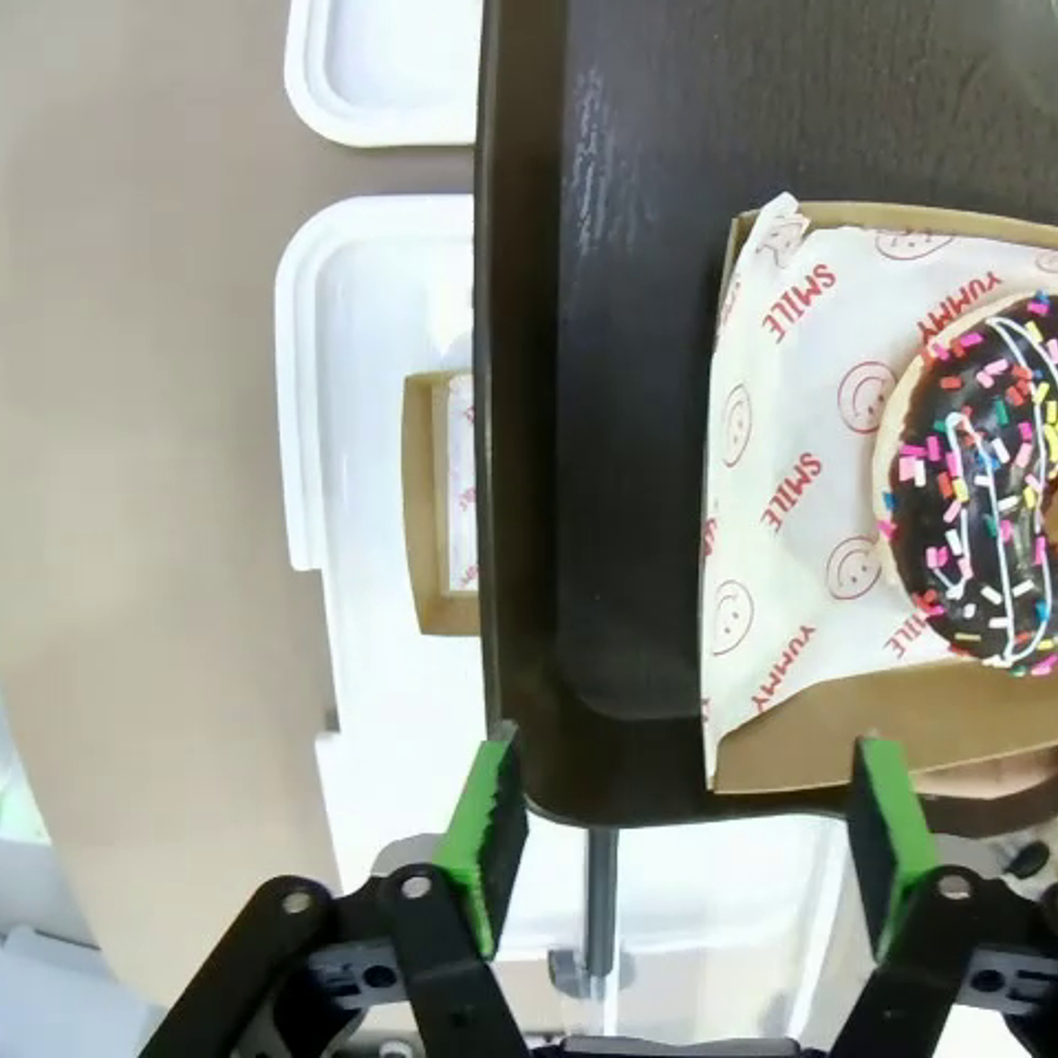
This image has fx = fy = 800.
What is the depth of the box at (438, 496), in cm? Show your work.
Real span ~ 13.1 cm
Edge pixels: (434, 373), (443, 633)
Apparent span = sqrt((443 - 434)**2 + (633 - 373)**2) = 260 px
Depth = focal length * real span / apparent span = 800 * 13.1 / 260 = 40.3 cm
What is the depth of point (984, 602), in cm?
16.0
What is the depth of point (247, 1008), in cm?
7.6
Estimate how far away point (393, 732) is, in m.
0.432
